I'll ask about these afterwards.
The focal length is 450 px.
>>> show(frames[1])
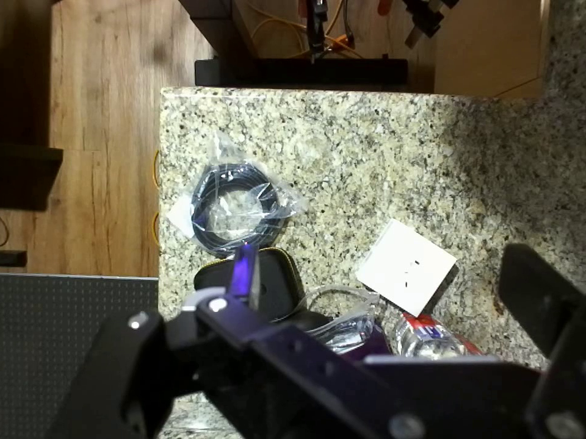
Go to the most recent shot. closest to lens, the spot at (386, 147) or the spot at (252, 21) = the spot at (386, 147)
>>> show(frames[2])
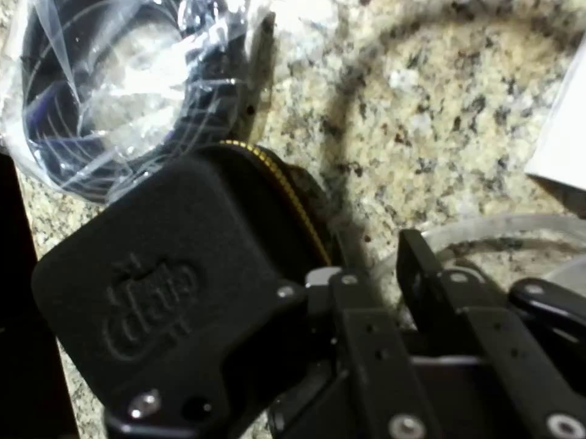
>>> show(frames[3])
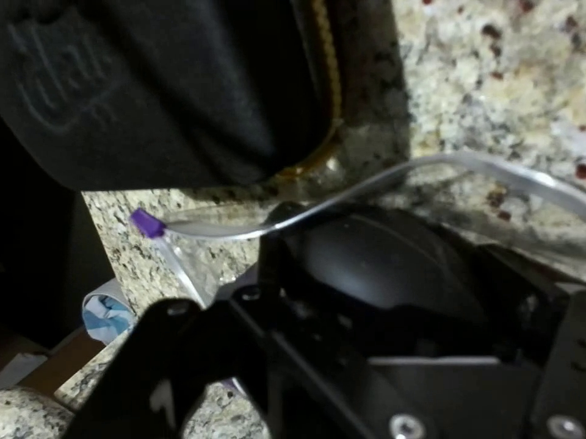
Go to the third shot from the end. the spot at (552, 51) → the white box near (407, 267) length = 14 in
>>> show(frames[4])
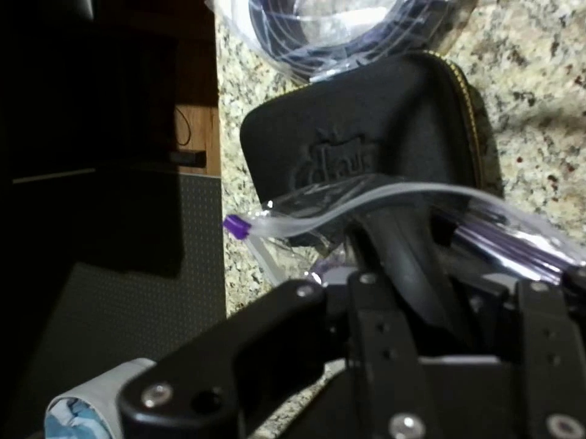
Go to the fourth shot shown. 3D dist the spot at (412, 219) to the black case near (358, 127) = 5 in
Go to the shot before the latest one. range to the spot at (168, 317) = 4 in
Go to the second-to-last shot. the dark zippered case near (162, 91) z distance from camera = 5 in
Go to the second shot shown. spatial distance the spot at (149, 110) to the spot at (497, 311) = 8 in
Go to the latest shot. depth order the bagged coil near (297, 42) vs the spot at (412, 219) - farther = the bagged coil near (297, 42)
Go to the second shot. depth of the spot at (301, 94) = 9 in
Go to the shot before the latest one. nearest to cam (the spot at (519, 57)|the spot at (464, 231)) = the spot at (519, 57)
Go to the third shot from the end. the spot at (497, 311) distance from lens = 4 in
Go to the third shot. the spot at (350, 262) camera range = 6 in
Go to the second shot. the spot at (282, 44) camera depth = 9 in
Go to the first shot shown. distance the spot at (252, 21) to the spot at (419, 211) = 42 in
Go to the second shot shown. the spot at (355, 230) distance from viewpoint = 9 in
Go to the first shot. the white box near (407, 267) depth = 25 in
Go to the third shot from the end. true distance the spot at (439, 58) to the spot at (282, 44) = 3 in
